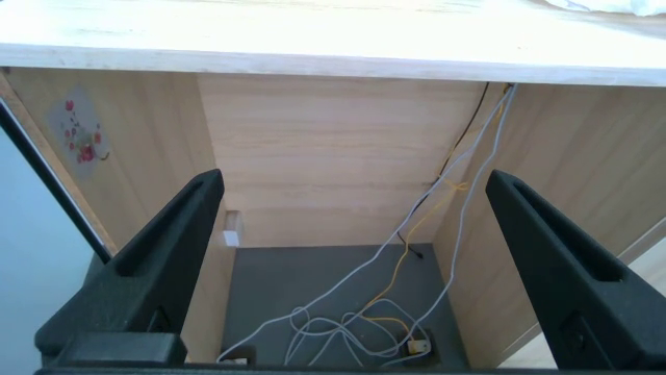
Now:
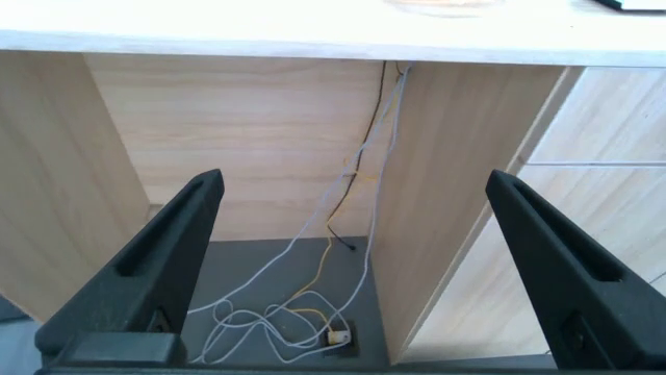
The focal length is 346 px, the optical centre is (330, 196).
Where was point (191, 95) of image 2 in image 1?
[294, 102]
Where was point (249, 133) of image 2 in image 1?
[341, 141]
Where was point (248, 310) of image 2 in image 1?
[324, 318]
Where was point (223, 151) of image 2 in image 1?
[310, 158]
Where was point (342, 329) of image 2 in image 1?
[421, 338]
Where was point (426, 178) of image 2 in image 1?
[545, 191]
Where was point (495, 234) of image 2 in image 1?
[657, 253]
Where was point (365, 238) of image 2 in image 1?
[433, 245]
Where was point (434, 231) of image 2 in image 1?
hidden
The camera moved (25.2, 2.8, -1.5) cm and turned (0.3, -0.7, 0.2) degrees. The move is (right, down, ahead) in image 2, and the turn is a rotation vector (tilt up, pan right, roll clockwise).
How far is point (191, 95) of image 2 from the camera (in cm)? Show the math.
Same point in image 1: (294, 102)
Lens distortion: small
Corrected for the turn = (294, 102) rotated by (-0.3, 0.7, -0.2) degrees = (298, 104)
Disparity in x = 298 - 191 = 107 px
Pixels from centre = 298 - 330 = -32 px
Depth = (focal length * move right - pixels from centre * move ahead) / disparity = (346 * 25.2 - (-32) * (-1.5)) / 107 = (8719.2 - 48) / 107 = 8671.2 / 107 = 81.0 cm
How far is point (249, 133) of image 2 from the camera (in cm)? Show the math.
Same point in image 1: (341, 141)
Lens distortion: small
Corrected for the turn = (341, 141) rotated by (-0.3, 0.7, -0.2) degrees = (345, 143)
Disparity in x = 345 - 249 = 96 px
Pixels from centre = 345 - 330 = 15 px
Depth = (focal length * move right - pixels from centre * move ahead) / disparity = (346 * 25.2 - 15 * (-1.5)) / 96 = (8719.2 - (-22.5)) / 96 = 8741.7 / 96 = 91.1 cm
